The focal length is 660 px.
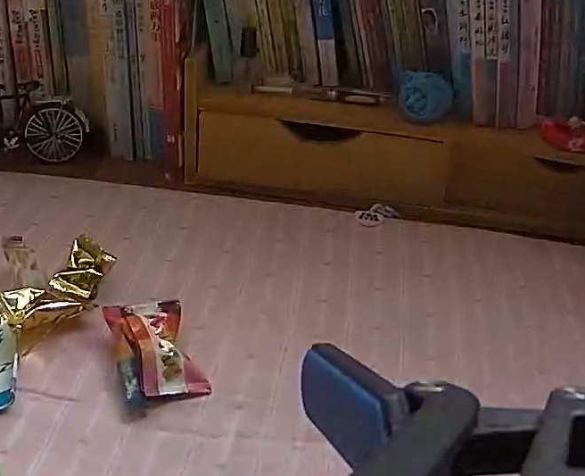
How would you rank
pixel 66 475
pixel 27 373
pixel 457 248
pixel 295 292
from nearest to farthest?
pixel 66 475 → pixel 27 373 → pixel 295 292 → pixel 457 248

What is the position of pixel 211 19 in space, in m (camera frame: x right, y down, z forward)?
(-0.072, -0.206, 0.605)

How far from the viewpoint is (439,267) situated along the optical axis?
575 millimetres

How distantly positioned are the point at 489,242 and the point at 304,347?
0.758ft

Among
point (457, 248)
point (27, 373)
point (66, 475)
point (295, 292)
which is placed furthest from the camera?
point (457, 248)

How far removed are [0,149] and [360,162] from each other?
378 millimetres

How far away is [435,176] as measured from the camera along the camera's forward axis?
0.62 metres

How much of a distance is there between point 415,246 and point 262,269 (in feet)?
0.47

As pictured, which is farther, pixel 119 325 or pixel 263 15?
pixel 263 15

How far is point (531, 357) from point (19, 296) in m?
0.39

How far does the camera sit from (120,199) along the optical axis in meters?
0.61

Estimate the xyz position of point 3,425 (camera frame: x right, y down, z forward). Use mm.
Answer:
(-180, 124, 387)

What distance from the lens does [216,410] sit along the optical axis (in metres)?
0.43

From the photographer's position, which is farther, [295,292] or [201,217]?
[201,217]

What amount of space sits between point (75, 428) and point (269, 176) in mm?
322

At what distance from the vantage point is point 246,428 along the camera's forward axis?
0.42 meters

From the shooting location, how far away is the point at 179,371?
0.43m

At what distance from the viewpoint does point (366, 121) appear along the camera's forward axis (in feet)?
1.99

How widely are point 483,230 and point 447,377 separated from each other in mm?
202

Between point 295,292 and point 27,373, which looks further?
point 295,292

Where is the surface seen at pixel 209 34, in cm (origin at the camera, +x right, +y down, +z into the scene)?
(-7.5, -19.3, 61.0)

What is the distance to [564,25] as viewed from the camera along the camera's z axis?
22.45 inches

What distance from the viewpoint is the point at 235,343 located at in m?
0.48
